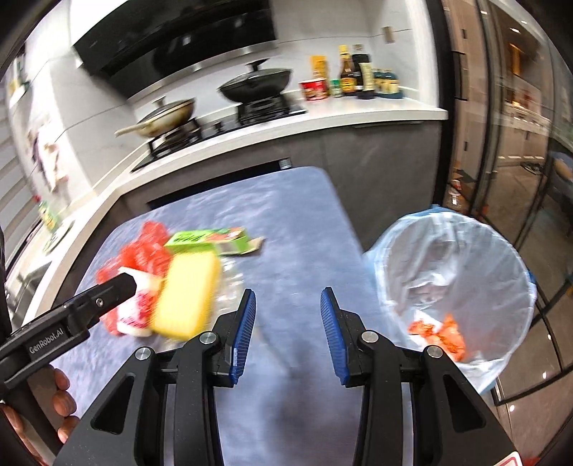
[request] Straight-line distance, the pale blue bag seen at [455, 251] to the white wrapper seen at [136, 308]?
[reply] about 49.3 centimetres
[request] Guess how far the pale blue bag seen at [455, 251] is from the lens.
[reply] about 30.5 centimetres
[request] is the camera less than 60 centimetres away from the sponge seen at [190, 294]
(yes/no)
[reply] yes
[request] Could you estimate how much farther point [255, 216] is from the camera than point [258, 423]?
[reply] about 24.0 centimetres
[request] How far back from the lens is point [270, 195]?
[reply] about 43.6 centimetres
